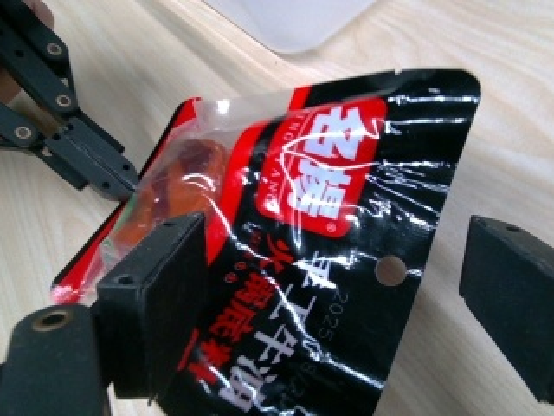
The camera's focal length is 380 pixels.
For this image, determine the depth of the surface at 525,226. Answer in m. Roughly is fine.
0.13 metres

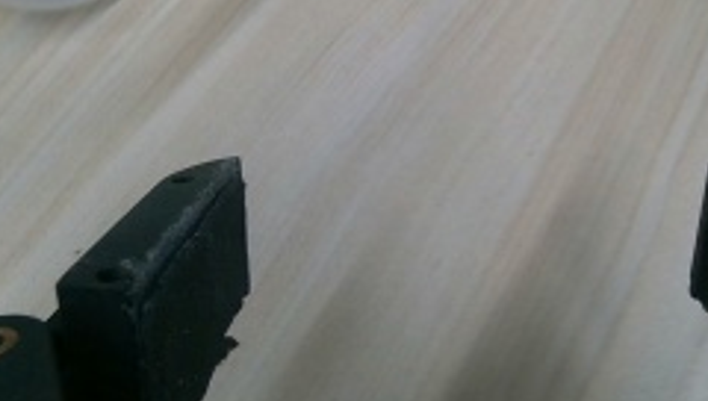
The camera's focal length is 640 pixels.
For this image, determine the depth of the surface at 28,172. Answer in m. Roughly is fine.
0.15 metres

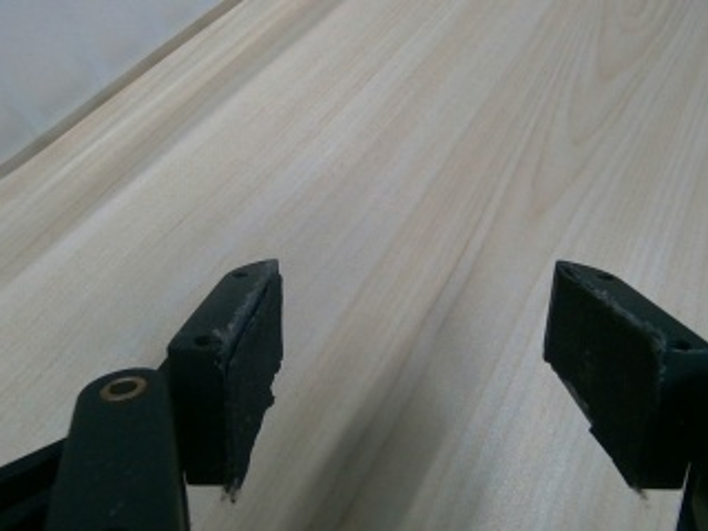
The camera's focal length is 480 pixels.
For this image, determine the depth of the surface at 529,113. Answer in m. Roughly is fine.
0.19 metres

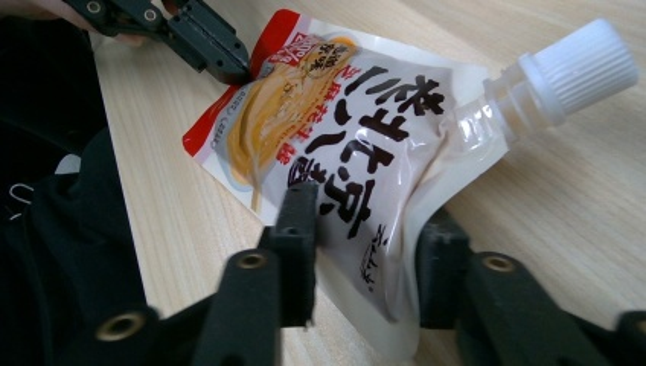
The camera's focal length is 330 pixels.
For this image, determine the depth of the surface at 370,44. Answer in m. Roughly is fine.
0.14 metres

